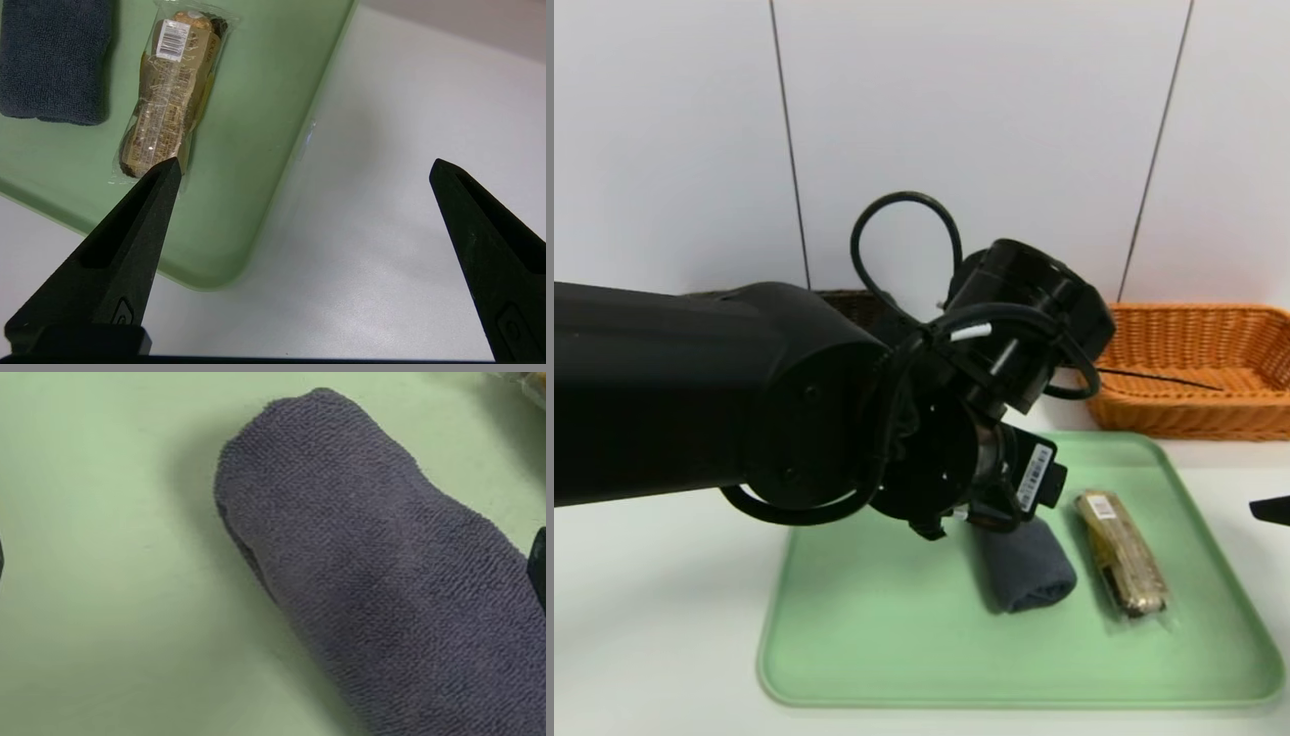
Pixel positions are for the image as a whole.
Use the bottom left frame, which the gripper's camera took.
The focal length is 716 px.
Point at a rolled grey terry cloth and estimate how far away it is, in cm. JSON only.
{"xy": [397, 608], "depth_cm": 17.7}
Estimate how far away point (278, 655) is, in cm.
22.9
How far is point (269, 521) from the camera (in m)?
0.19
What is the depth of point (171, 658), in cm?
23.3
